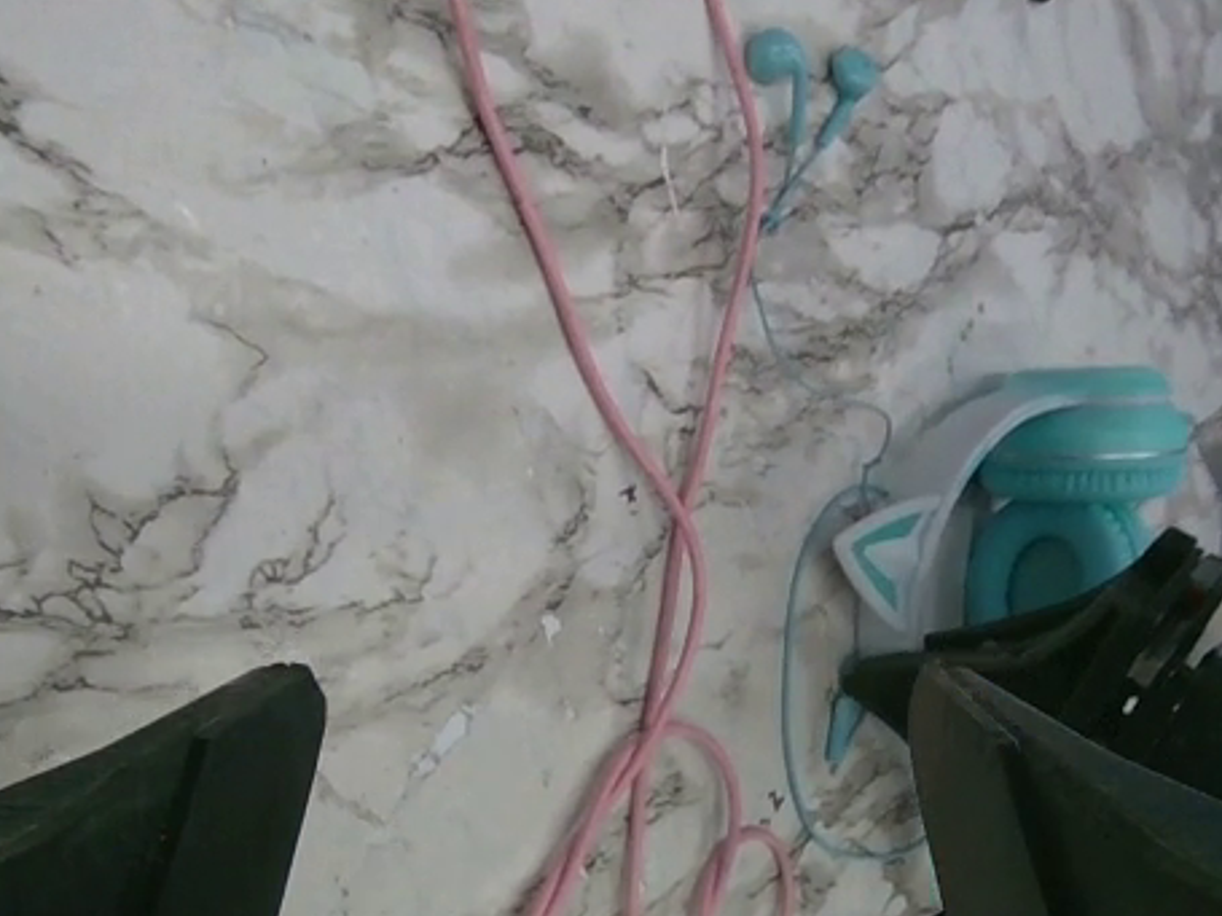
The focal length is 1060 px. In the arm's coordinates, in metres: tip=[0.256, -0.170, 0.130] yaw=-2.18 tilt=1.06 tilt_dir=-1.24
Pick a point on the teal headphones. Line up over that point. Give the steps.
Teal headphones: at (1075, 471)
Going straight down, the gripper lands at: (235, 610)
Offset right in the picture ≈ 0.314 m
Offset up in the picture ≈ 0.027 m
Picture right, in the arm's axes = (cos(yaw), sin(yaw)) = (cos(-2.18), sin(-2.18)) = (-0.572, -0.820)
Picture up, in the arm's axes = (-sin(yaw), cos(yaw)) = (0.820, -0.572)
Move = offset right × picture right + offset up × picture up = 0.314 × (-0.572, -0.820) + 0.027 × (0.820, -0.572) = (-0.157, -0.273) m
Goal = tip + move = (0.256, -0.170) + (-0.157, -0.273) = (0.099, -0.443) m
Distance to move = √((-0.157)² + (-0.273)²) = 0.315 m
Lined up to begin with (within 0.02 m)? 0.315 ≥ 0.02, so no
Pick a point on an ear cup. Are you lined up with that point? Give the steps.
Ear cup: at (1040, 557)
Going straight down, the gripper lands at: (235, 610)
Offset right in the picture ≈ 0.337 m
Offset up in the picture ≈ -0.011 m (measured parallel to the ground, though from here the point appears above the landing spot)
Picture right, in the arm's axes = (cos(yaw), sin(yaw)) = (cos(-2.18), sin(-2.18)) = (-0.572, -0.820)
Picture up, in the arm's axes = (-sin(yaw), cos(yaw)) = (0.820, -0.572)
Move = offset right × picture right + offset up × picture up = 0.337 × (-0.572, -0.820) + (-0.011) × (0.820, -0.572) = (-0.202, -0.270) m
Goal = tip + move = (0.256, -0.170) + (-0.202, -0.270) = (0.054, -0.440) m
Distance to move = √((-0.202)² + (-0.270)²) = 0.337 m
Lined up (within 0.02 m)? 0.337 ≥ 0.02, so no
